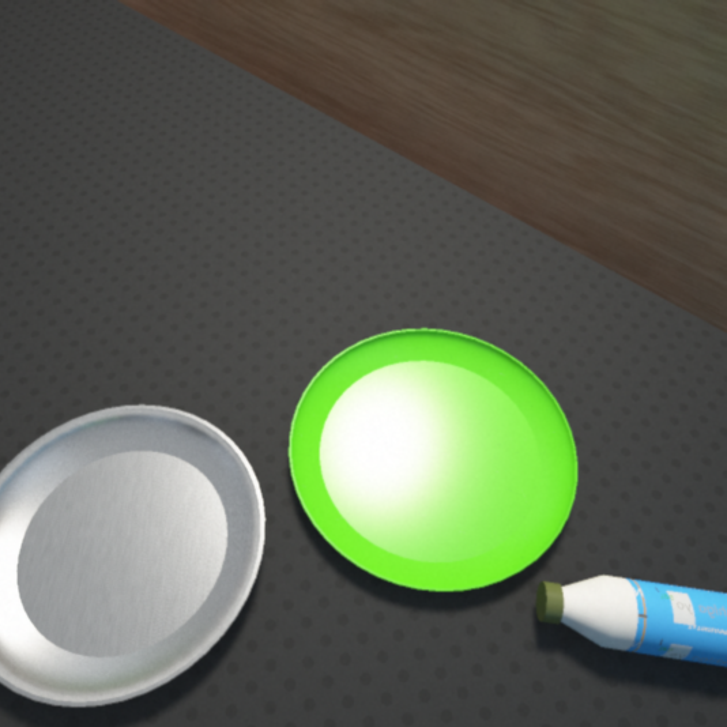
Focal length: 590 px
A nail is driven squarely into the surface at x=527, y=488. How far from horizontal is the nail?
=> 90°.
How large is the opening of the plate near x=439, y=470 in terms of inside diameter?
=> 260 millimetres.
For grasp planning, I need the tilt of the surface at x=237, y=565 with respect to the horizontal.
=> 26°.
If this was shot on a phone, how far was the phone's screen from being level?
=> 34°.
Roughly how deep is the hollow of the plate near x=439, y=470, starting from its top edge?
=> 19 millimetres.
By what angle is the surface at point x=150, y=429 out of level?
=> 30°.
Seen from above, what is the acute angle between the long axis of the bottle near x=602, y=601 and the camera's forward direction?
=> 85°.
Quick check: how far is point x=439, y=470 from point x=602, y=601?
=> 171 millimetres.
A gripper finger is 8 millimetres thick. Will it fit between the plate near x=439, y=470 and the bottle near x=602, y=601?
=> Yes.
